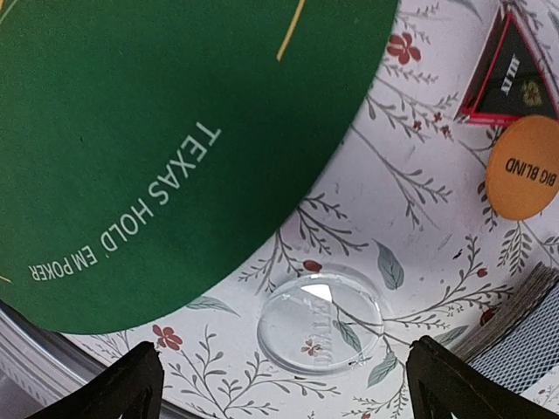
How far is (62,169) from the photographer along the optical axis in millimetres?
124

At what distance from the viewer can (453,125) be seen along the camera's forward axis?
10.6 cm

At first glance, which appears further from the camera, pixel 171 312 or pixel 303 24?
pixel 171 312

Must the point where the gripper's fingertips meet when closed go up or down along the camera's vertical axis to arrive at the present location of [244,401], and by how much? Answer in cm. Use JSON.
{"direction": "down", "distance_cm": 6.9}

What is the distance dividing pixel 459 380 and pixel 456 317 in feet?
0.27

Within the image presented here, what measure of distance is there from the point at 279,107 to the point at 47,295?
0.615ft

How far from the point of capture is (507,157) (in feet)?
0.31

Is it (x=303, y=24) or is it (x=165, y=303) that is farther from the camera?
(x=165, y=303)

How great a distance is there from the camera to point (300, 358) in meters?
0.14

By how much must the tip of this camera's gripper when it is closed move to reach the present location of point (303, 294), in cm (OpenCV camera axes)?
(0.9, -1.3, 3.9)

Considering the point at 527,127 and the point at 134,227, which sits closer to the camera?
the point at 527,127

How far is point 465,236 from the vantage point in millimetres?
118

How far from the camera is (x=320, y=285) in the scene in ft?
0.43

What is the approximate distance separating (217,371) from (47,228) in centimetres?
13.0

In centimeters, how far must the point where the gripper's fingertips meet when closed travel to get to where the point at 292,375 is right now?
6.9

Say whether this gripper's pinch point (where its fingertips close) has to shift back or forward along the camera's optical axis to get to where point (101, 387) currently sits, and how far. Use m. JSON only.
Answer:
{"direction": "back", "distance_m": 0.033}

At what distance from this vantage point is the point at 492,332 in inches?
4.53

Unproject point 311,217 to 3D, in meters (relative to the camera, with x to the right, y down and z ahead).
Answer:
(0.012, 0.004, 0.122)

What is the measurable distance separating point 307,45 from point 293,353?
14.4 centimetres

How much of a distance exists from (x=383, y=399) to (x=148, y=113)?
20.2 centimetres

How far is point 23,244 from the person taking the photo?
0.14 meters

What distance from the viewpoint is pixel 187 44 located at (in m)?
0.10

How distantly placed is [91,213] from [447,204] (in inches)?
6.63

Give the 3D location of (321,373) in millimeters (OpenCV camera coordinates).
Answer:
(22, 91, 146)

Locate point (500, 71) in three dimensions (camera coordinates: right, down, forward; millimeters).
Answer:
(96, -59, 95)
